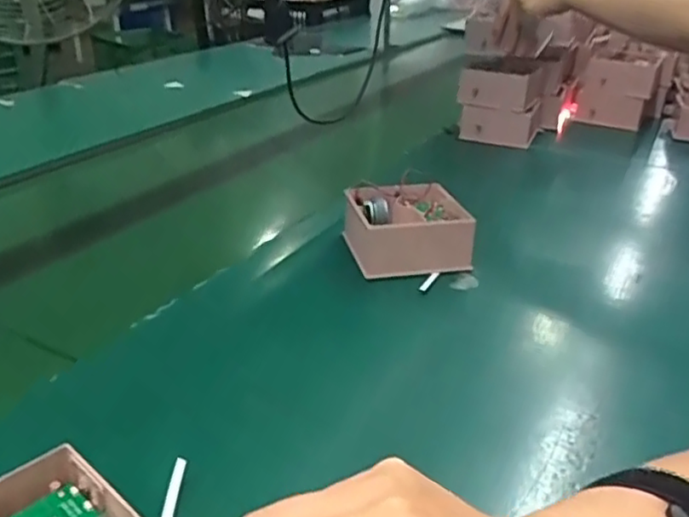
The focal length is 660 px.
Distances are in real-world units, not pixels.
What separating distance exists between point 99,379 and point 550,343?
395mm

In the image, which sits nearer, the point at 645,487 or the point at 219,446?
the point at 645,487

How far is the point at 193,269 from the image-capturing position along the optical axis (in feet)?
1.907

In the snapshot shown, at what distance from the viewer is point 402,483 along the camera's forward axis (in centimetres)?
20.2

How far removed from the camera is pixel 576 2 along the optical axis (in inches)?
29.96

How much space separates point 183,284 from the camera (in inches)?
22.35

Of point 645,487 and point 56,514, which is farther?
point 56,514

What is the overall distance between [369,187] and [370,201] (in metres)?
0.018

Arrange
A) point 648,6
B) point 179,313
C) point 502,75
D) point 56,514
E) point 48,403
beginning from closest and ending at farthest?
point 56,514
point 48,403
point 179,313
point 648,6
point 502,75

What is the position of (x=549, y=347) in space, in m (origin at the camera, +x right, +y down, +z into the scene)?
(0.191, 0.082, 0.618)

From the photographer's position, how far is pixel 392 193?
648 mm

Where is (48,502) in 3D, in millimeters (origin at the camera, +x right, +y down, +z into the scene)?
(-142, 117, 320)

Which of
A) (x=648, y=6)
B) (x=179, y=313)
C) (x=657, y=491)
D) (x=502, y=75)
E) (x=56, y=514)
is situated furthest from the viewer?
(x=502, y=75)

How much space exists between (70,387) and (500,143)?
67.3cm

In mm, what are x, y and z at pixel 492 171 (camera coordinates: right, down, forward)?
(205, -120, 920)

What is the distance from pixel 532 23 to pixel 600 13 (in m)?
0.116

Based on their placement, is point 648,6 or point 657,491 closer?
point 657,491

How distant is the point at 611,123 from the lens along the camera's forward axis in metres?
1.057

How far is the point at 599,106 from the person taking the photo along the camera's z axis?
1.043 m

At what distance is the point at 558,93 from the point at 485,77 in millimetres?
212

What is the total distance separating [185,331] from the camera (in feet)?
1.797

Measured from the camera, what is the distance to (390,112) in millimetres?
1714

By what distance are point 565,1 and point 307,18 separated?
143.7 centimetres
